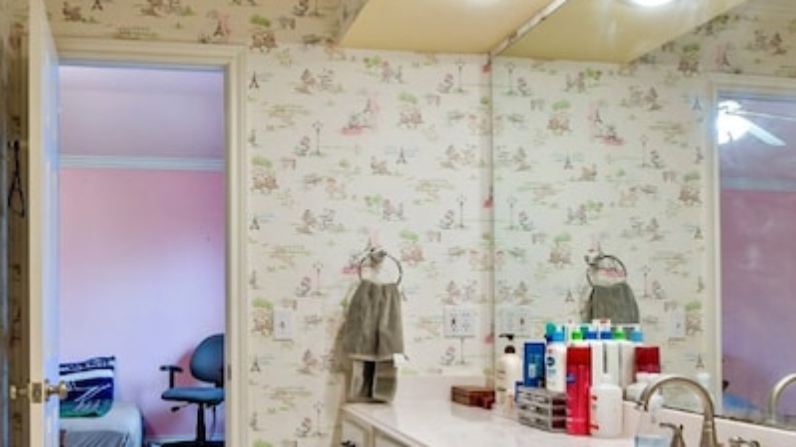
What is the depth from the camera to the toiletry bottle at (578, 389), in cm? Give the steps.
Opposite edges: (579, 342), (578, 436)
Physical size across the line of sight ≈ 25.4 cm
Apparent size = √((579 − 578)² + (436 − 342)²) = 94 px
Focal length ≈ 910 px
Distance from the camera = focal length × physical size ÷ apparent size = 910 × 25.4 ÷ 94 = 245.9 cm
